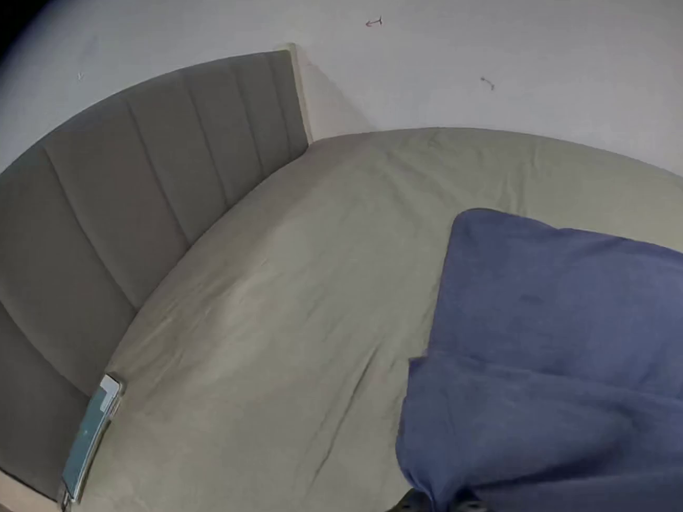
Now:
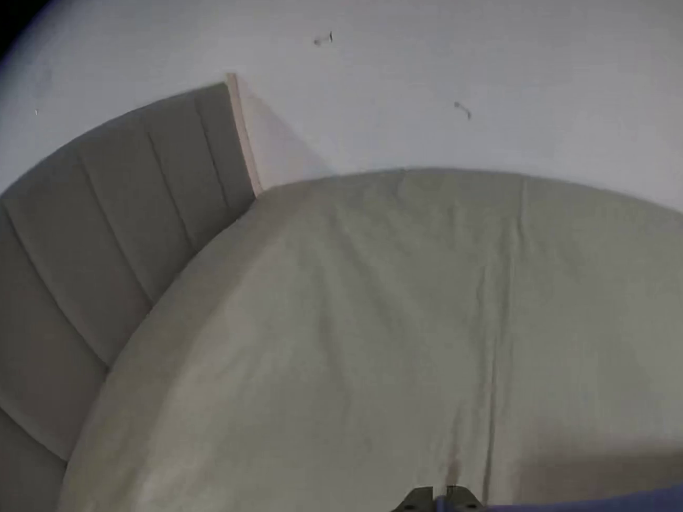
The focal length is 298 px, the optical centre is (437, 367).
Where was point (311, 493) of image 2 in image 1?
[397, 267]
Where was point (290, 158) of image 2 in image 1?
[339, 116]
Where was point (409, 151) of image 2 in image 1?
[441, 114]
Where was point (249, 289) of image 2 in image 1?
[329, 188]
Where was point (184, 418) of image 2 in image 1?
[283, 250]
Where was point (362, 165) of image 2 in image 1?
[402, 124]
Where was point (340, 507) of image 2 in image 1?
[419, 272]
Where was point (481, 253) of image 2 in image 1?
[504, 173]
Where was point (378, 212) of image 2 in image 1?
[423, 151]
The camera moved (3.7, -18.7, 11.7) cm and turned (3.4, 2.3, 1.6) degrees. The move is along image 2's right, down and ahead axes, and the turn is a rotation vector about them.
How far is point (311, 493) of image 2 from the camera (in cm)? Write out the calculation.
Match in image 1: (397, 267)
Lens distortion: too large to triangulate
Depth by eye: about 20.3 cm
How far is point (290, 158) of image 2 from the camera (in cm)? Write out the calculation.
Match in image 1: (339, 116)
Lens distortion: too large to triangulate
Depth by eye: about 62.8 cm
